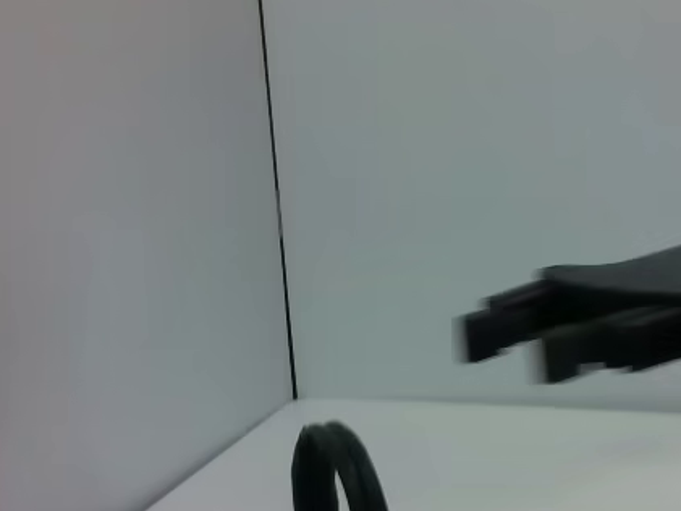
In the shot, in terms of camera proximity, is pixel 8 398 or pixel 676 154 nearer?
pixel 8 398

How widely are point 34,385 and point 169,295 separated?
6.43 inches

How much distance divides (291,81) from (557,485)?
1.418 feet

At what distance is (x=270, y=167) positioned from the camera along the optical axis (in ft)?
3.00

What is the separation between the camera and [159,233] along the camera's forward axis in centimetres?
74.2

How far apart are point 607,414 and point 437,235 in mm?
214

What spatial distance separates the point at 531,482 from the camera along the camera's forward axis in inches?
27.93

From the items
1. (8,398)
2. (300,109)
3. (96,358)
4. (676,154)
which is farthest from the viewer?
(300,109)

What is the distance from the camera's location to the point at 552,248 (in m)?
0.85

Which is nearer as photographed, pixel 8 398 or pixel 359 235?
pixel 8 398

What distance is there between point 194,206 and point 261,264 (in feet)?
0.41

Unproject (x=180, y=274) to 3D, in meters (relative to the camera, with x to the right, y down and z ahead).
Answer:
(-0.125, 0.015, 0.770)

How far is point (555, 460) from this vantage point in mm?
748

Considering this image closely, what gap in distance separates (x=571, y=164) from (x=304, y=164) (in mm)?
241

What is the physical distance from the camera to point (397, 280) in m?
0.91

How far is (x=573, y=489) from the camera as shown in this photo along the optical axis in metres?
0.69

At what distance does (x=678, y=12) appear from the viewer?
31.15 inches

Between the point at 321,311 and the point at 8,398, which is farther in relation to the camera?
the point at 321,311

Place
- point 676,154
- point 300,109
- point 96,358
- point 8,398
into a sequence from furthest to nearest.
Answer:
point 300,109 > point 676,154 > point 96,358 > point 8,398

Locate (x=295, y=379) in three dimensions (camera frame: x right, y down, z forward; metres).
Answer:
(-0.044, 0.121, 0.959)

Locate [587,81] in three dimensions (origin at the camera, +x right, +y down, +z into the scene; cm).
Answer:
(20.3, -14.2, 82.2)

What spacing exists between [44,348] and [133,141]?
17.3 centimetres

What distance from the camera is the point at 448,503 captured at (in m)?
0.68
